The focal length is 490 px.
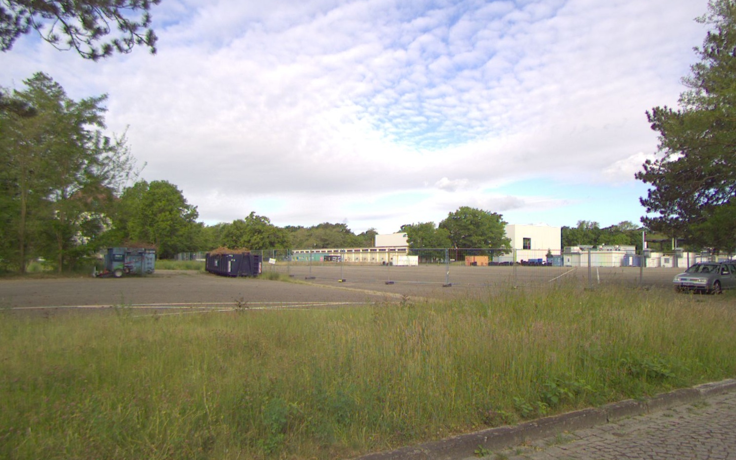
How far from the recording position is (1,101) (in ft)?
36.6

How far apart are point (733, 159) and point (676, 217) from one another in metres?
3.96

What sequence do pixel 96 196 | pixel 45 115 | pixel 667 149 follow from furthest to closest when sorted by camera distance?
1. pixel 45 115
2. pixel 96 196
3. pixel 667 149

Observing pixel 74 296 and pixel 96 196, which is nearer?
pixel 74 296

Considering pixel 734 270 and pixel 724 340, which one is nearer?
pixel 724 340

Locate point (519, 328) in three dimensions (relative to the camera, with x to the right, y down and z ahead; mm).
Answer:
(1925, 1200, 6194)

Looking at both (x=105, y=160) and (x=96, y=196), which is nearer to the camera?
(x=96, y=196)

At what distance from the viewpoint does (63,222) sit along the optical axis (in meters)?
26.3

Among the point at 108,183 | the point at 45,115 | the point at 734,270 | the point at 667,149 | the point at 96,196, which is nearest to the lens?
the point at 734,270

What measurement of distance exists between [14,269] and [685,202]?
36424 millimetres

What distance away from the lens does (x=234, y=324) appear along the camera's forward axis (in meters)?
7.69

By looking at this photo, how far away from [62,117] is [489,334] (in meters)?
27.3

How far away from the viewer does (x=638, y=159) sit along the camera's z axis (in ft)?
93.2

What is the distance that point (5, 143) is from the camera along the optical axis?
2421 cm

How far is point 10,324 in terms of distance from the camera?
700 centimetres

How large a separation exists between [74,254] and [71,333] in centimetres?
2481

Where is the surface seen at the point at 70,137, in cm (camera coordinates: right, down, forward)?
(-1674, -499, 2728)

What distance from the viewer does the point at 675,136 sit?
23.7 meters

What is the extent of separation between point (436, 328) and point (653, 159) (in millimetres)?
27155

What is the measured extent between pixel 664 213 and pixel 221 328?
2772cm

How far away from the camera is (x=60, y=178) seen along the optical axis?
2700 cm

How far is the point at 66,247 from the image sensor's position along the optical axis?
26.2 metres

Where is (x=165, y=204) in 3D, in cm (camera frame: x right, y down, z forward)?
(-3118, -375, 7462)
